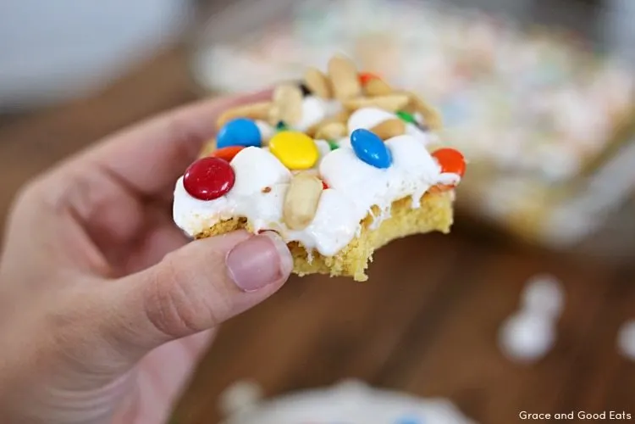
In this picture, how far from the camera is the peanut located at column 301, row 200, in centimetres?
approximately 27.8cm
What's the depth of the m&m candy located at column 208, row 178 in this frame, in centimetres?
approximately 28.3cm
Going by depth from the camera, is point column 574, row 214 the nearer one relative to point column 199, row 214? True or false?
false
